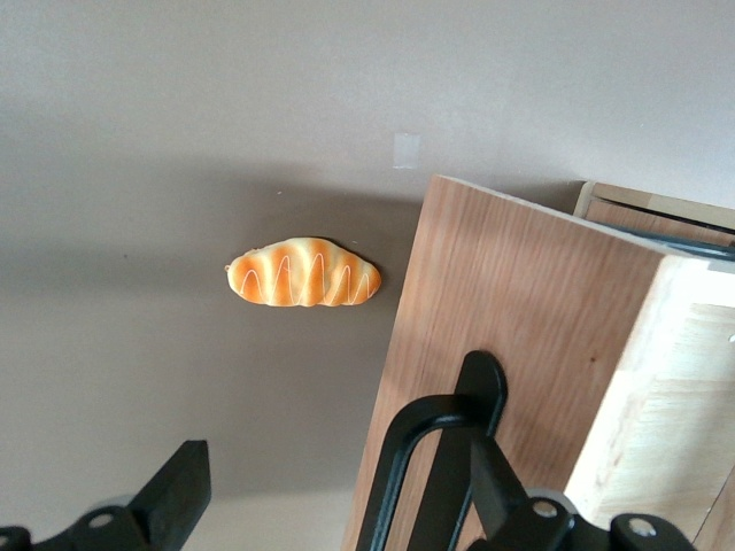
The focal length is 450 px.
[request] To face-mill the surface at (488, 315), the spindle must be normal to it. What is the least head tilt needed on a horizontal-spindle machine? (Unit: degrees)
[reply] About 3 deg.
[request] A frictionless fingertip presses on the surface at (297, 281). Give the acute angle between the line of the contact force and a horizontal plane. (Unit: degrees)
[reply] About 87 deg.
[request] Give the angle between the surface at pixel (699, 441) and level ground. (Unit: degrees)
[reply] About 0 deg.
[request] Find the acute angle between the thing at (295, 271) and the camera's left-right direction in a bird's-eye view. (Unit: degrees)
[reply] About 8 deg.
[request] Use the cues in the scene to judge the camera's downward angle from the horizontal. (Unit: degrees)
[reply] About 65 deg.
